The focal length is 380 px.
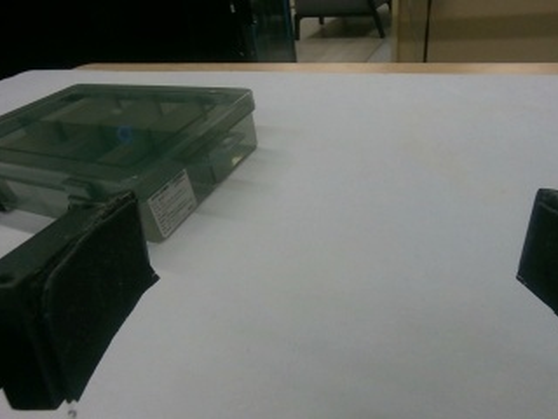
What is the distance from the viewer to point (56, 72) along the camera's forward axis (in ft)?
2.04

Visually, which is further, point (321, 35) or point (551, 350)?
point (321, 35)

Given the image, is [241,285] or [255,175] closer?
[241,285]

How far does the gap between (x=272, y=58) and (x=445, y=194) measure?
5.843 ft

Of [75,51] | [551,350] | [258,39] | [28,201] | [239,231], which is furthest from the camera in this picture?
[258,39]

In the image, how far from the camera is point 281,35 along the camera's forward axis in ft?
6.46

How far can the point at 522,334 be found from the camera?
144mm

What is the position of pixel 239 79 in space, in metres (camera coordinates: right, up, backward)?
(-0.047, 0.159, -0.467)

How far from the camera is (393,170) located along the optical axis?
256mm

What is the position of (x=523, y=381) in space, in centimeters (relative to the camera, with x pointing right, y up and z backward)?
(8.8, -6.2, -12.9)

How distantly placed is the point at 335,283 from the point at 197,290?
7.0 cm

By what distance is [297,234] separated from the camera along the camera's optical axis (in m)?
0.22

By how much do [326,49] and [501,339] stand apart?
3174 mm

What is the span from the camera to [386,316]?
16.2cm

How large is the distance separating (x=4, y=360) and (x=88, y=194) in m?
0.17

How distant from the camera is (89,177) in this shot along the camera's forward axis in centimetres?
21.7

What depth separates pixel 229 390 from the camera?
14.9cm

